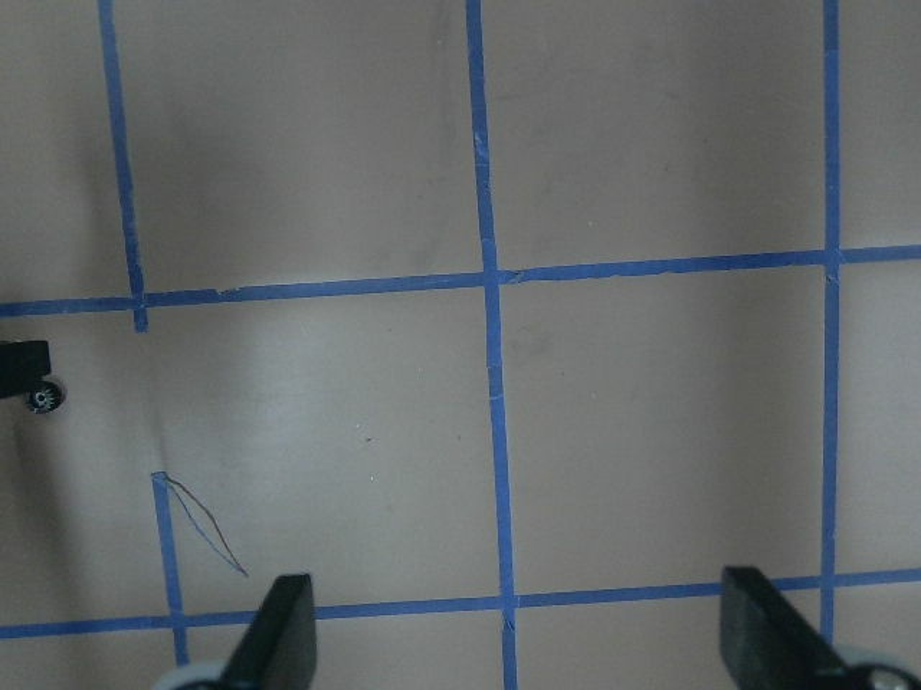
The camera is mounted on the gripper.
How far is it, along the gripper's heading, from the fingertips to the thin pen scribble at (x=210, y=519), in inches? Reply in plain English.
Ignoring sideways offset, the thin pen scribble at (x=210, y=519) is ahead of the fingertips along the gripper's pointing direction by 12 inches.
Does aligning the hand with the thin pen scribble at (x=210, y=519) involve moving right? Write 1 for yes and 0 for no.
0
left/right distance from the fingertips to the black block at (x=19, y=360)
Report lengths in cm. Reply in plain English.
The side-to-side move that centers the gripper on the black block at (x=19, y=360) is 25 centimetres left.
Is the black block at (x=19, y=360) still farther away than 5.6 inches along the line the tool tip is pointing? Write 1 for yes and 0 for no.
1
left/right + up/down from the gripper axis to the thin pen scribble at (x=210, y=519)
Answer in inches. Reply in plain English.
The sideways and vertical offset from the gripper's axis to the thin pen scribble at (x=210, y=519) is 8 inches left and 4 inches down.
